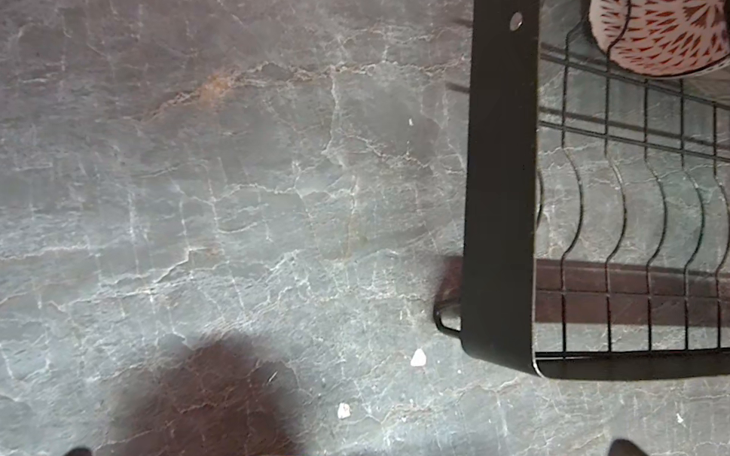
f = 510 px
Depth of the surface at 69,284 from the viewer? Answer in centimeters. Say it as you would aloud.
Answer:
Twenty-one centimetres
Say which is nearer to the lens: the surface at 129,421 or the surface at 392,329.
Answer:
The surface at 129,421
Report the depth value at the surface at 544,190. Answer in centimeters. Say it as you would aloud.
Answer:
Thirty-three centimetres
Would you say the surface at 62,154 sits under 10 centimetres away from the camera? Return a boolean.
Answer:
False
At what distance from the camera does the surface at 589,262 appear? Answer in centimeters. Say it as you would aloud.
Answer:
Thirty-four centimetres
